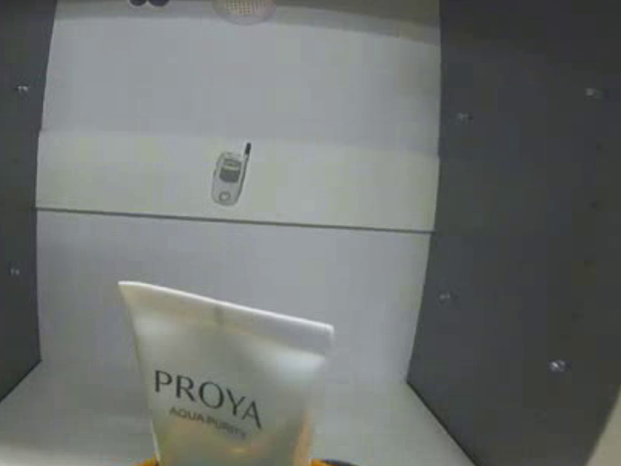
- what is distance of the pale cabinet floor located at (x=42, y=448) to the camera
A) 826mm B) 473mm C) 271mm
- C
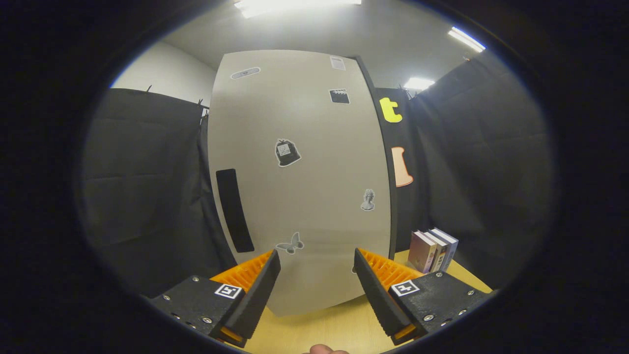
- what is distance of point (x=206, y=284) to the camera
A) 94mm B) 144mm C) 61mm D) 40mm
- C
